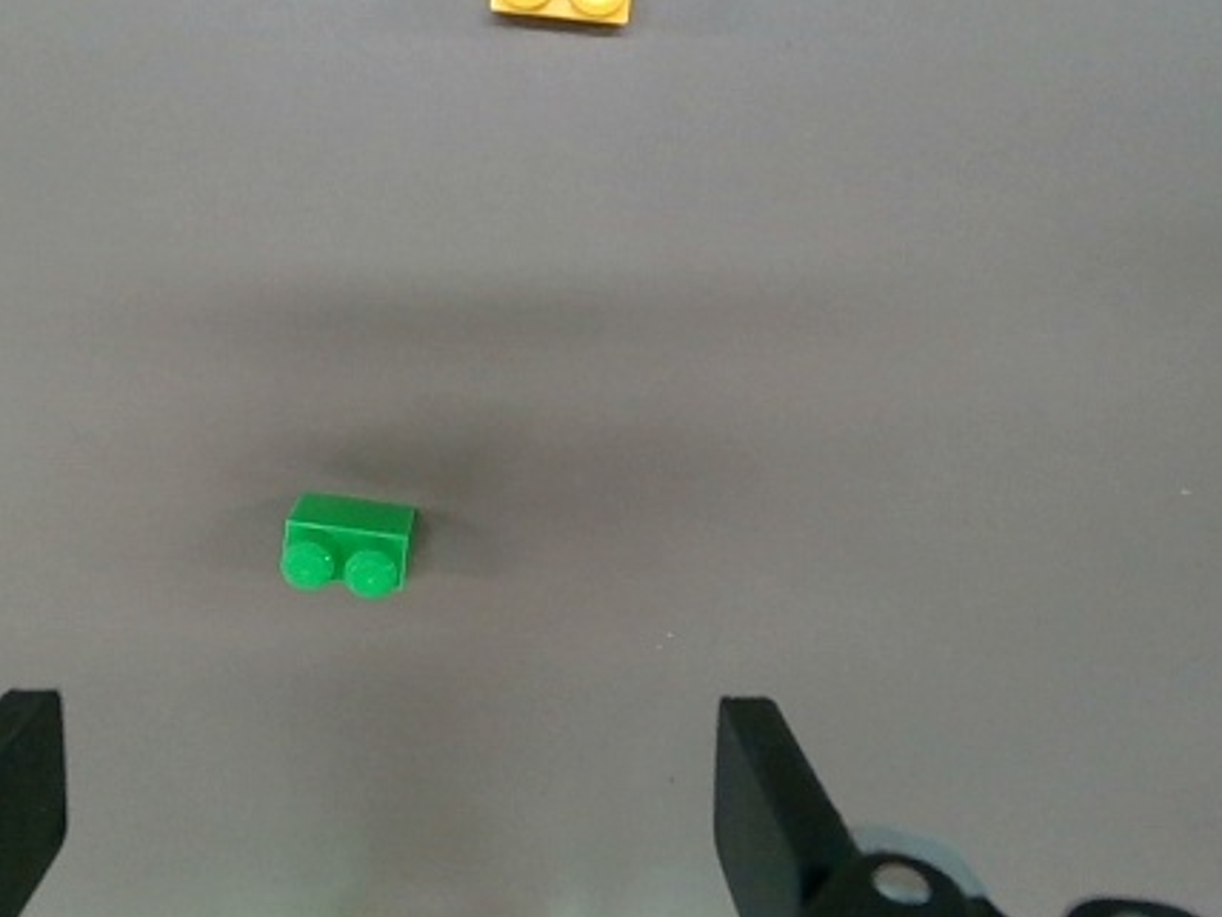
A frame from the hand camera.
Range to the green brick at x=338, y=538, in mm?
559 millimetres
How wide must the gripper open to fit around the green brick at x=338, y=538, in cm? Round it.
4 centimetres
